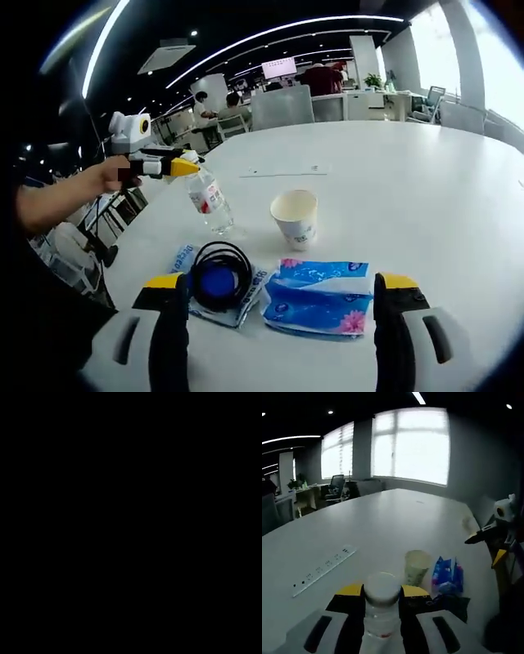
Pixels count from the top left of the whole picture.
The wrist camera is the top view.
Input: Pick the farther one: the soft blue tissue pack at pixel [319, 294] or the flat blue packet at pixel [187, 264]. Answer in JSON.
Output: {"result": "flat blue packet"}
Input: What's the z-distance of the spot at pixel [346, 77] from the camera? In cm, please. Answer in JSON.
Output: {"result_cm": 405}
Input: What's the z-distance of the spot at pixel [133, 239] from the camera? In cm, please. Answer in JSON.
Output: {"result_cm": 44}
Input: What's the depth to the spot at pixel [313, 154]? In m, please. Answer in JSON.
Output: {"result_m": 0.59}
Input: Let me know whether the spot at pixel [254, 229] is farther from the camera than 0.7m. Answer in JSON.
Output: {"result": false}
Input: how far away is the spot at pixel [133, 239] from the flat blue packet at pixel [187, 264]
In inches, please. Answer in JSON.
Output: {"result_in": 14}
